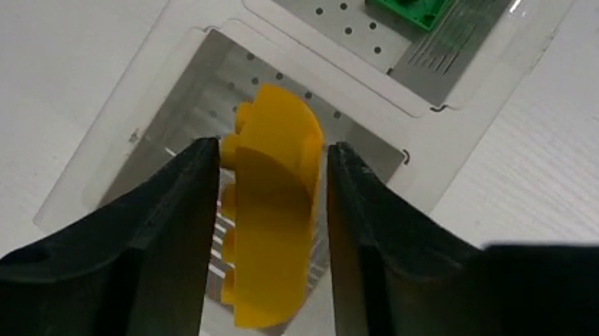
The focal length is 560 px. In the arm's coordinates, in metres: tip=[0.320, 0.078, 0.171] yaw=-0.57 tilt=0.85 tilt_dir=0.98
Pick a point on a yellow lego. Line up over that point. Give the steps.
Yellow lego: pixel (275, 224)
Where the gripper would land: (269, 151)
Error right in the image ≈ 0.002 m
Error up in the image ≈ -0.016 m
Image right, in the arm's axes = (cos(yaw), sin(yaw)) = (cos(-0.57), sin(-0.57)) = (0.842, -0.540)
Image up, in the arm's axes = (-sin(yaw), cos(yaw)) = (0.540, 0.842)
Move = error right × image right + error up × image up = 0.002 × (0.842, -0.540) + (-0.016) × (0.540, 0.842) = (-0.007, -0.015) m
New position = tip + move = (0.320, 0.078) + (-0.007, -0.015) = (0.313, 0.063) m
Distance to move = √((-0.007)² + (-0.015)²) = 0.017 m
Lined up already (within 0.02 m)? 0.017 < 0.02, so yes
